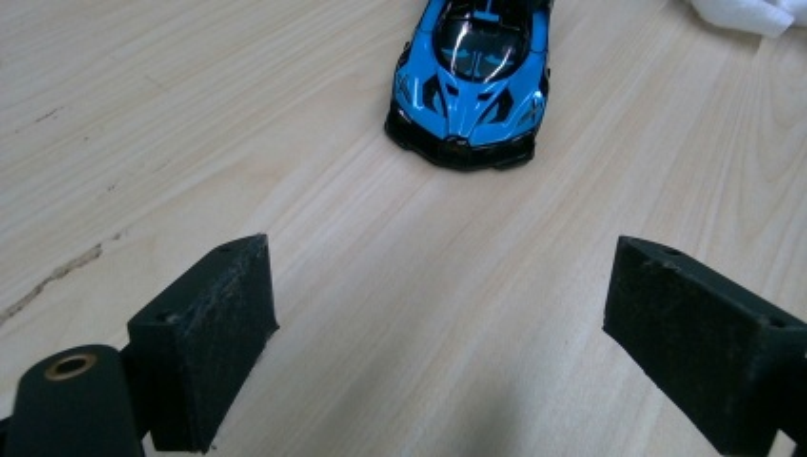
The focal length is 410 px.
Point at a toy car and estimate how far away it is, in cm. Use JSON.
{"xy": [471, 80], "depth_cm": 17.9}
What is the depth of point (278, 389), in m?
0.128
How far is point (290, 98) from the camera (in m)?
0.201
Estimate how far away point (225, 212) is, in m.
0.163
